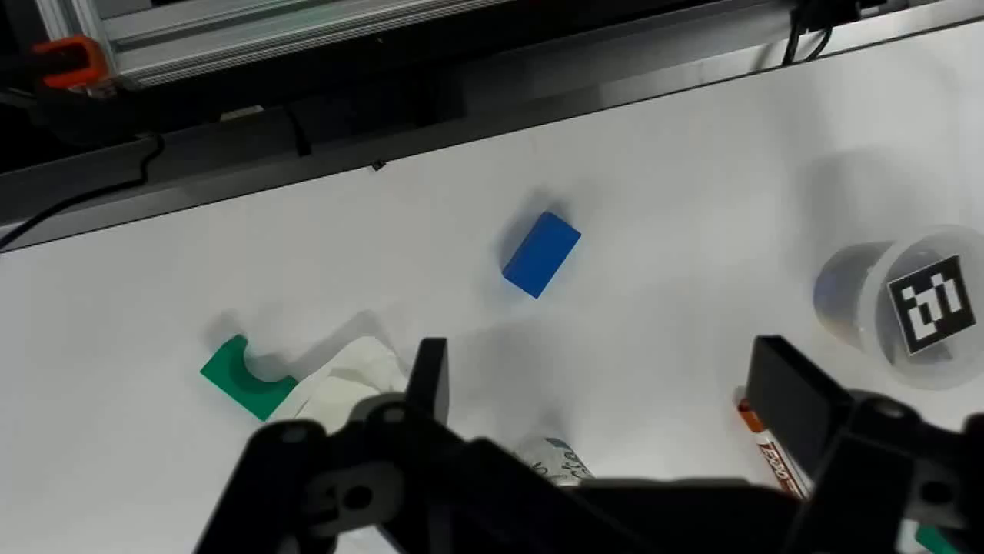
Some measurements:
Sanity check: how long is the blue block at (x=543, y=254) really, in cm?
6.2
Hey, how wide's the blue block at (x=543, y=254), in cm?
3.6
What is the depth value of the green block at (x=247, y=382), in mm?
435
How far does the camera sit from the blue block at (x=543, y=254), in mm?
430
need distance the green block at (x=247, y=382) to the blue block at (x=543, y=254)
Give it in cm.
24.8
